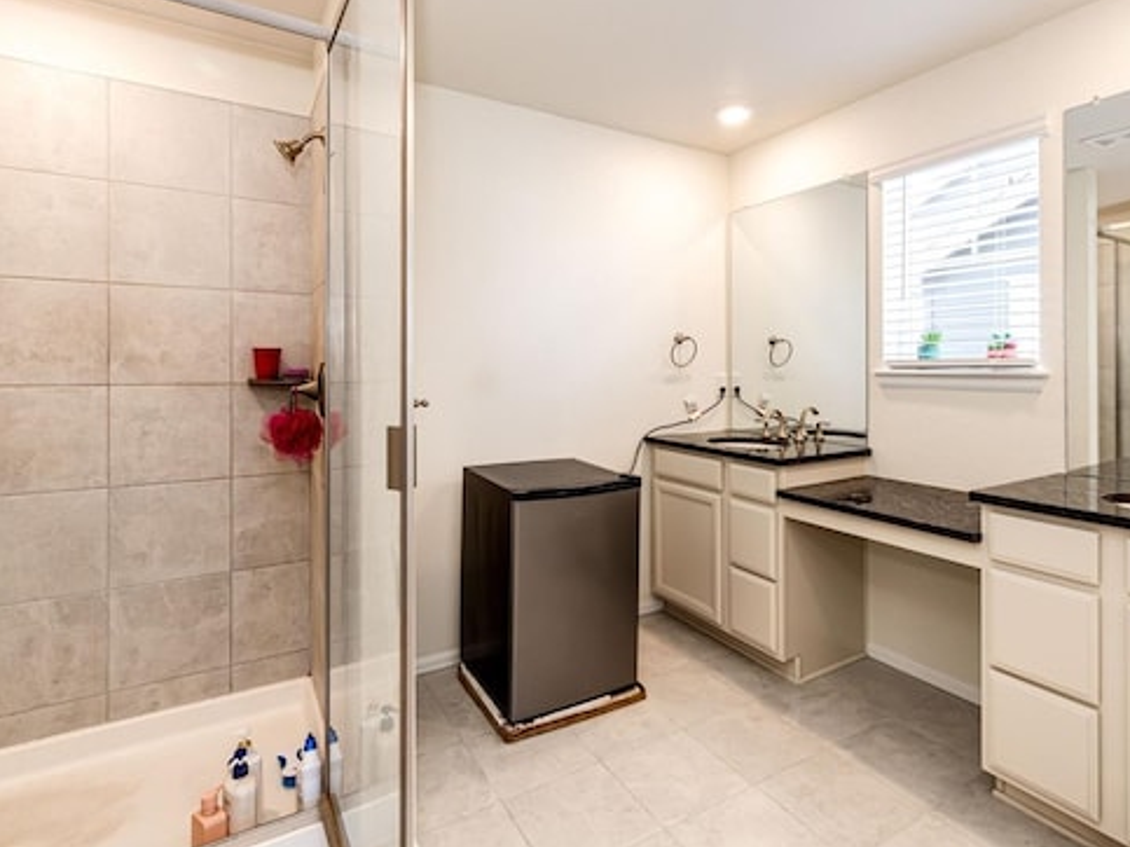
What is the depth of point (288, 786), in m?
1.744
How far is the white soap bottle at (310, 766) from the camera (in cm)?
168.3
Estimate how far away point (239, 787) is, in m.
1.617
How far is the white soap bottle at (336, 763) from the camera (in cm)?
164.6
